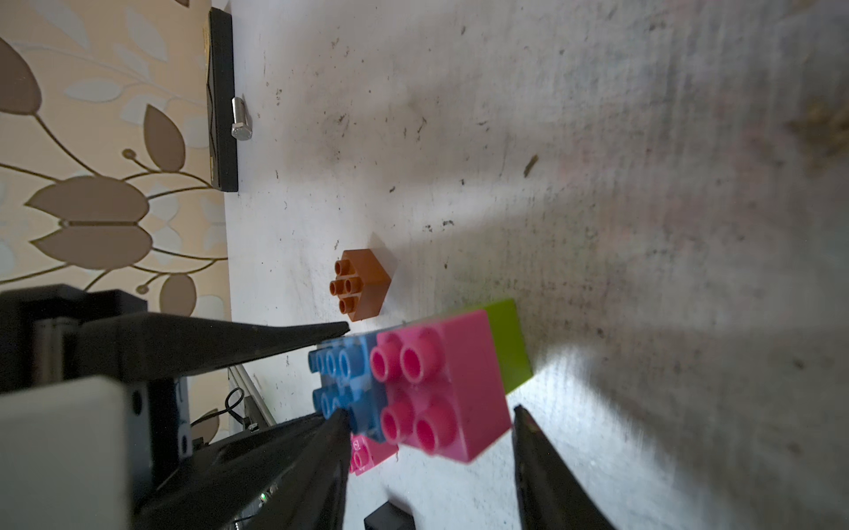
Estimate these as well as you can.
Question: If the camera fired its flash, would the orange brick seen at (361, 284) catch more of that light than the dark blue lego brick seen at (349, 389)?
[A] no
[B] yes
Answer: [A] no

Question: If a ripple spread out evenly in all directions from the camera, which object would it pass second, the orange brick seen at (361, 284) or the pink brick seen at (452, 381)?
[A] the pink brick
[B] the orange brick
Answer: [B] the orange brick

